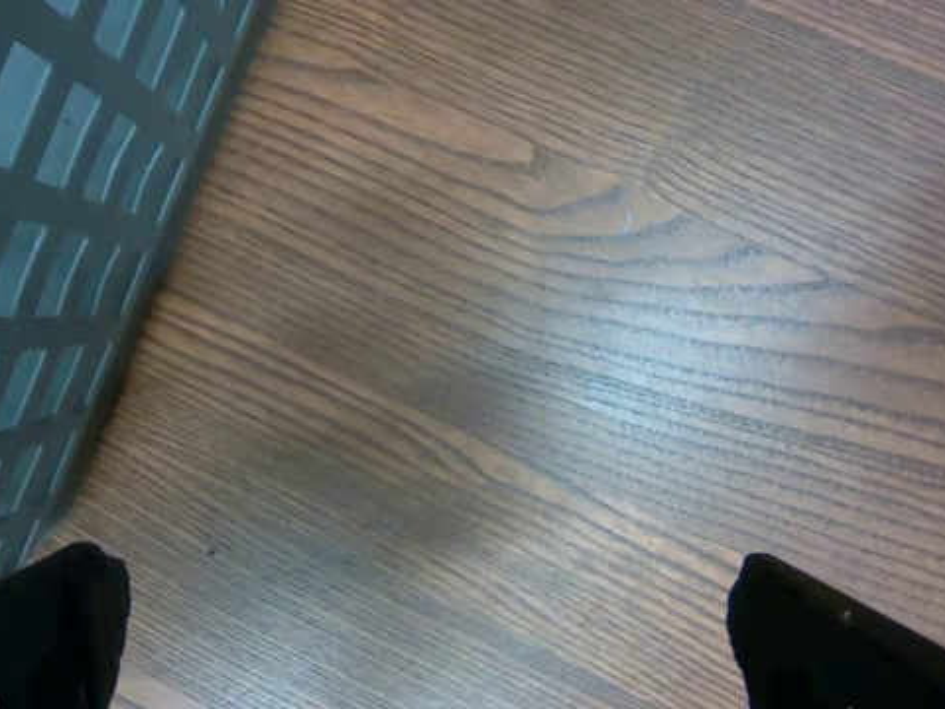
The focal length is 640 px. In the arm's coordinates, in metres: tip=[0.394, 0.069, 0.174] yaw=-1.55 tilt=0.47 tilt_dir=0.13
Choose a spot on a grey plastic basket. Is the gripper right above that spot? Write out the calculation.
Grey plastic basket: at (6, 121)
Where the gripper would land: (443, 437)
Gap right in the picture: about -0.092 m
Gap up in the picture: about 0.084 m
Picture right, in the arm's axes = (cos(yaw), sin(yaw)) = (cos(-1.55), sin(-1.55)) = (0.021, -1.000)
Picture up, in the arm's axes = (-sin(yaw), cos(yaw)) = (1.000, 0.021)
Move = gap right * picture right + gap up * picture up = -0.092 * (0.021, -1.000) + 0.084 * (1.000, 0.021) = (0.082, 0.094) m
Target = tip + move = (0.394, 0.069) + (0.082, 0.094) = (0.476, 0.163) m
Distance to move = sqrt(0.082^2 + 0.094^2) = 0.125 m
Lined up (within 0.02 m)? 0.125 >= 0.02, so no
